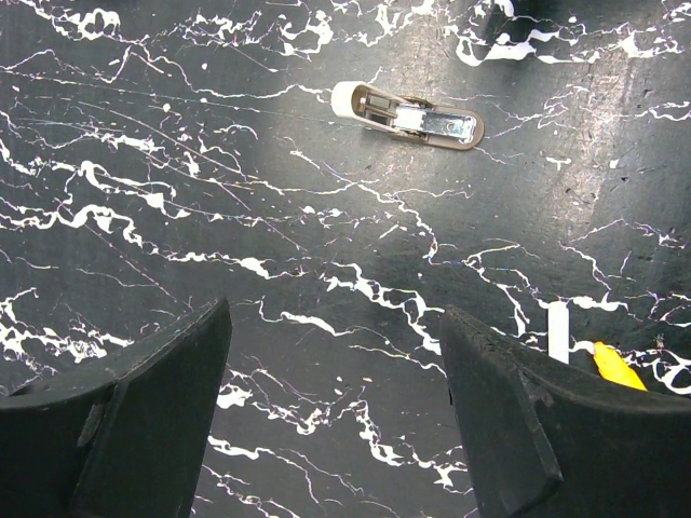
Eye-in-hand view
The spot at (455, 285) from the white stick located at (557, 329), distance? I need it in inches.
3.1 inches or so.
Measure how far the spot at (31, 200) and the spot at (573, 295) are from each other. I need it in inches.
Close to 19.3 inches.
The spot at (573, 295) or the spot at (94, 21), which one's closer?
The spot at (573, 295), by the look of it.
Let me know whether the white stick located at (557, 329) is farther from the camera than 7.8 inches. True or false?
True.
Check: the spot at (305, 282) nearer than 30 inches to camera? True or false?
True.
Estimate the camera's range to the spot at (71, 401). I need it in inches.
About 2.5 inches.
